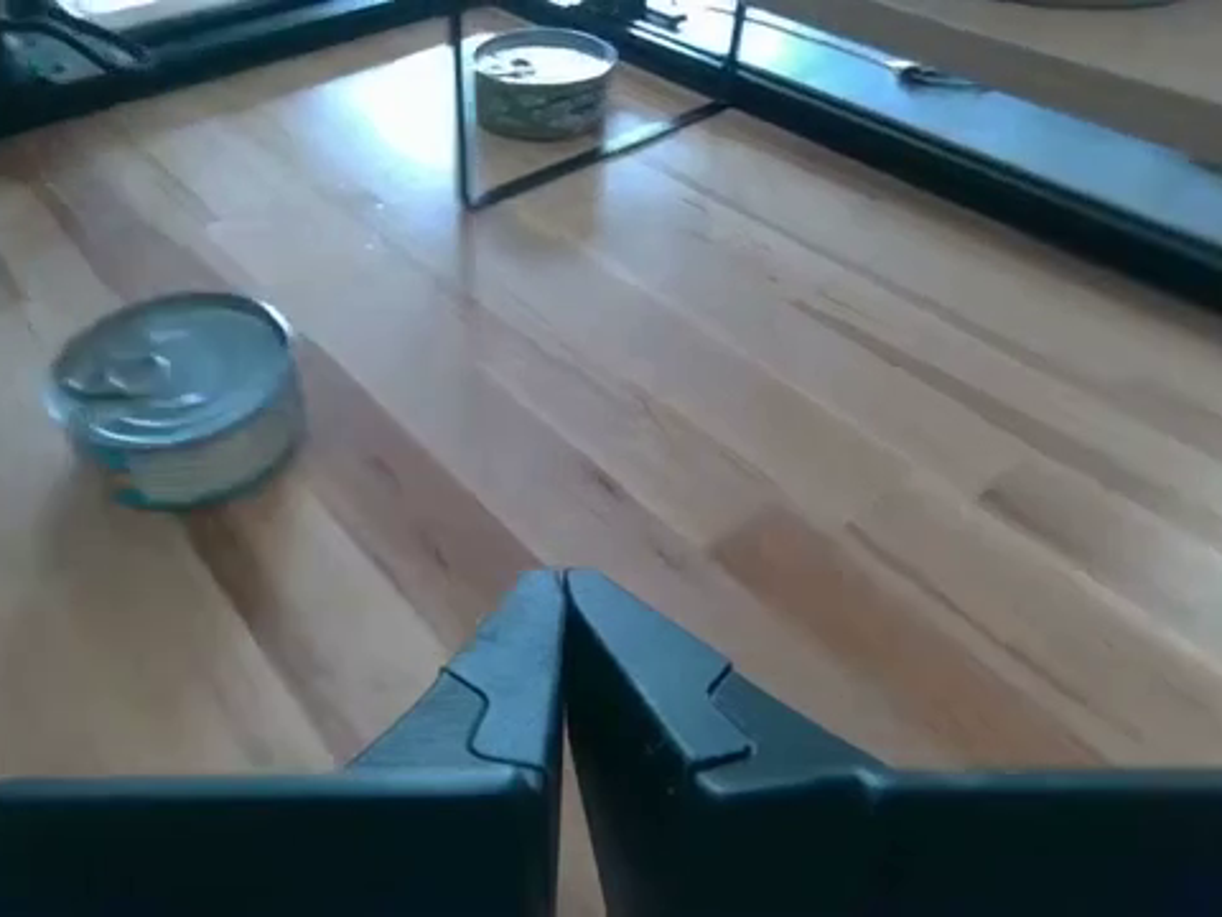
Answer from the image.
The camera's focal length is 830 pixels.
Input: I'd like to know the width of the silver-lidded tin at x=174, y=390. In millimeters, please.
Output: 80 mm
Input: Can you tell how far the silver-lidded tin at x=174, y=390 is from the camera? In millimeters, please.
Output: 283 mm
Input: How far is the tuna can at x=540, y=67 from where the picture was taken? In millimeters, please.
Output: 477 mm
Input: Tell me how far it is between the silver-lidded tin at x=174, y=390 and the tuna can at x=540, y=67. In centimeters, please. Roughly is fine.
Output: 31 cm
